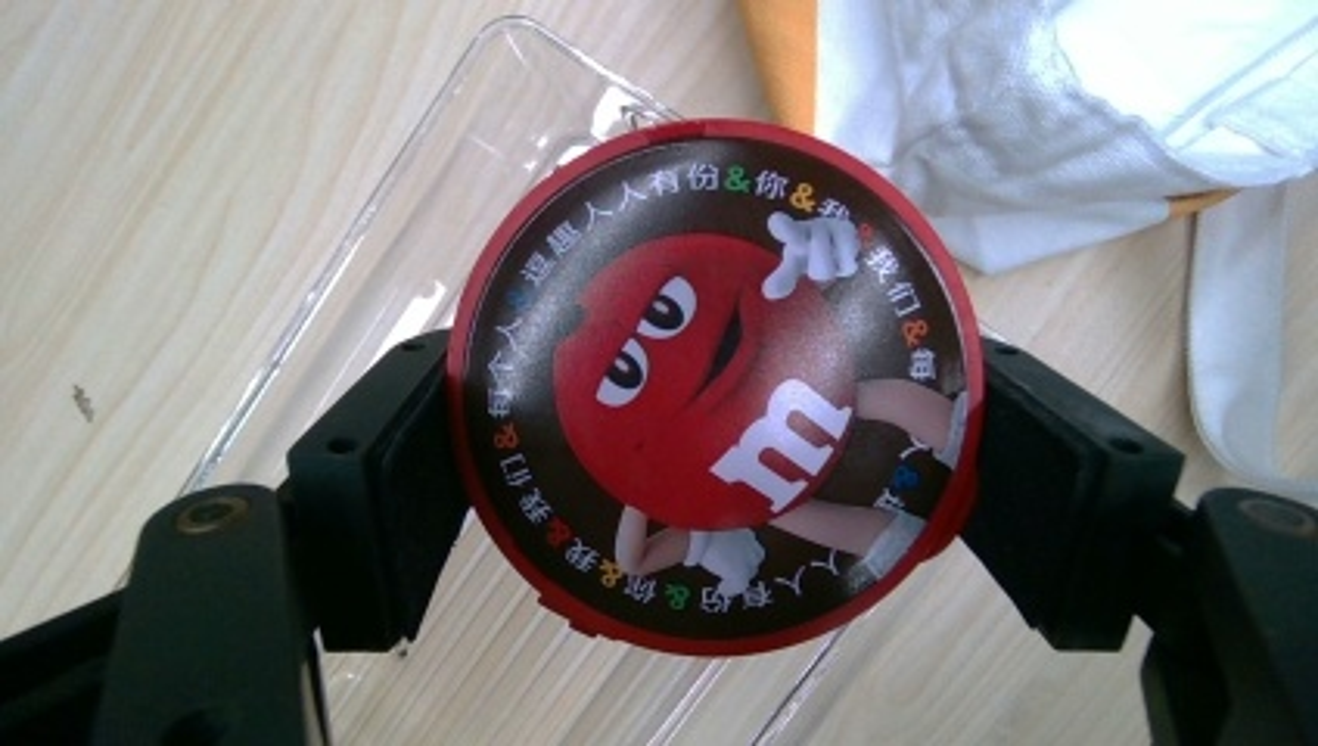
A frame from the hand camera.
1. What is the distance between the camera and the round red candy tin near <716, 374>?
7.2 cm
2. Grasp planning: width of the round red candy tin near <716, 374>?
5.9 cm
